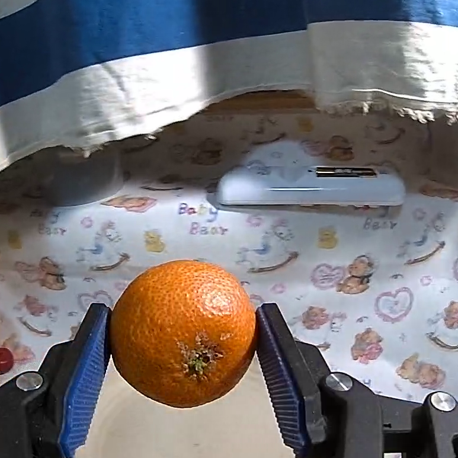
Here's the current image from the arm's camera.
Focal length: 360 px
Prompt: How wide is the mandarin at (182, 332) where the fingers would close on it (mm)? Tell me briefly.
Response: Somewhere near 45 mm.

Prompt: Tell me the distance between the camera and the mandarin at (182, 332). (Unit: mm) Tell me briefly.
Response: Roughly 99 mm.

